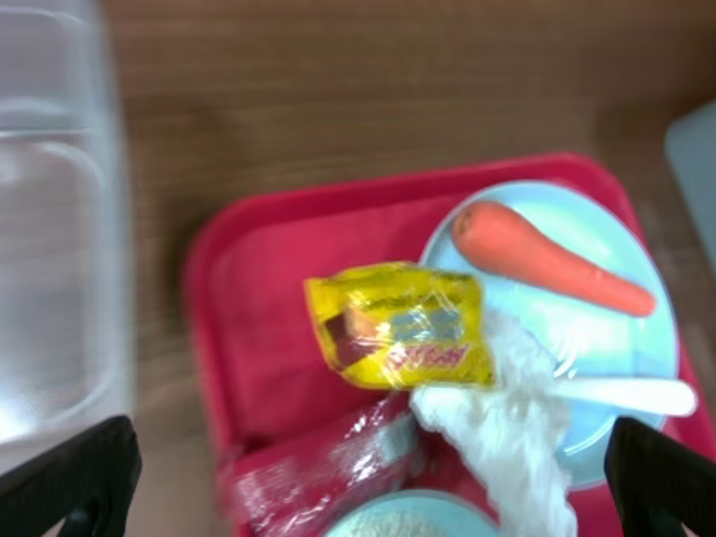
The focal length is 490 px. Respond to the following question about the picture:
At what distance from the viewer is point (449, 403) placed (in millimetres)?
223

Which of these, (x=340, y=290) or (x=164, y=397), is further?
(x=164, y=397)

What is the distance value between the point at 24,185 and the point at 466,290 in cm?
23.0

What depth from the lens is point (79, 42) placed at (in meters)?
0.187

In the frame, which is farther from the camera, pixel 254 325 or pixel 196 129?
pixel 196 129

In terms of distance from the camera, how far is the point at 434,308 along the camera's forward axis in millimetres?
203

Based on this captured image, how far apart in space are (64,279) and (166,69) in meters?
0.135

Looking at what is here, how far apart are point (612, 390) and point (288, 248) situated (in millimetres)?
206

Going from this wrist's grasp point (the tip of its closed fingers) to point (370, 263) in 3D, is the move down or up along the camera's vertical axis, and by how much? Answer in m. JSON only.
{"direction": "up", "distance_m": 0.037}

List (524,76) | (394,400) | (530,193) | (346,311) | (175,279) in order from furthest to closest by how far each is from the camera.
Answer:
(524,76) → (530,193) → (175,279) → (394,400) → (346,311)

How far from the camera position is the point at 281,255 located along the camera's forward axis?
0.277 meters

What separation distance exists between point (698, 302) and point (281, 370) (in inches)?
12.10

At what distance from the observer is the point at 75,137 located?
0.267m

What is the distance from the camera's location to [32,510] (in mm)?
68

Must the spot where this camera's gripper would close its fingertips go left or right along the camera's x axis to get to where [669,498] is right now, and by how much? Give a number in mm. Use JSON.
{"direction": "right", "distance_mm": 47}

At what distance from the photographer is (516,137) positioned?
341 millimetres

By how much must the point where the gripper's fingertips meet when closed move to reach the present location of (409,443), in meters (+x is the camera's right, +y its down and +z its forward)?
(0.023, 0.052, 0.140)

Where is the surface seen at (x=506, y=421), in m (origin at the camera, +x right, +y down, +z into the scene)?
(0.070, 0.072, 0.223)

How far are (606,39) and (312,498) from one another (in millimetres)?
409

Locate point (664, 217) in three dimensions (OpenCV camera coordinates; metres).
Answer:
(0.234, -0.039, 0.358)

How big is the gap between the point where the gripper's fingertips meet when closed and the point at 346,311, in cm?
12.3

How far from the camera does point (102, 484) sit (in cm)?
8.4

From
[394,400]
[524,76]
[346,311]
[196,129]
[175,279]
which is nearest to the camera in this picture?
[346,311]

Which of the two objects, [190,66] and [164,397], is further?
[190,66]

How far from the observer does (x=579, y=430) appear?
287mm

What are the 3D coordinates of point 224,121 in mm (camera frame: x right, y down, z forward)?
(-79, -87, 291)

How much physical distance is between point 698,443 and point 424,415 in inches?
8.40
